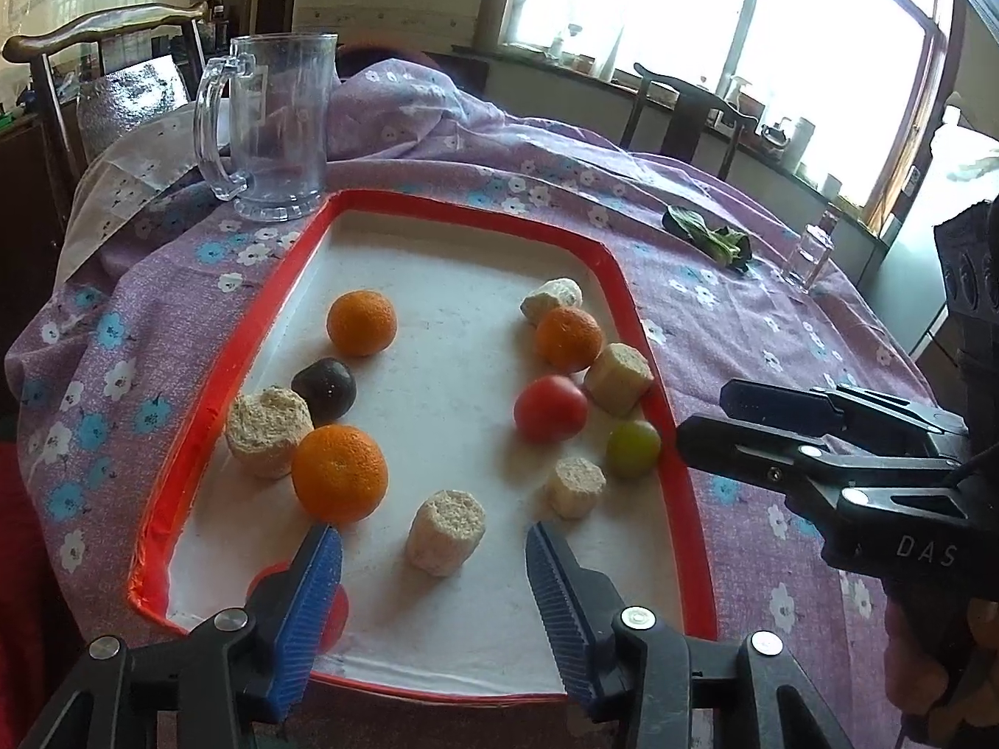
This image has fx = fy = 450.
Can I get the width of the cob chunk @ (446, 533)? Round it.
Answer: 2 centimeters.
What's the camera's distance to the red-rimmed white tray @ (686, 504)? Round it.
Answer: 17 centimeters.
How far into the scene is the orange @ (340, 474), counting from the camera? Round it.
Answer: 15 centimeters.
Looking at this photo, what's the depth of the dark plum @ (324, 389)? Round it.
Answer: 19 centimeters.
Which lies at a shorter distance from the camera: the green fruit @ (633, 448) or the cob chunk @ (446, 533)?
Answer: The cob chunk.
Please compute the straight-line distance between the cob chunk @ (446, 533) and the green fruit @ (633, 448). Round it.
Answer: 10 centimeters.
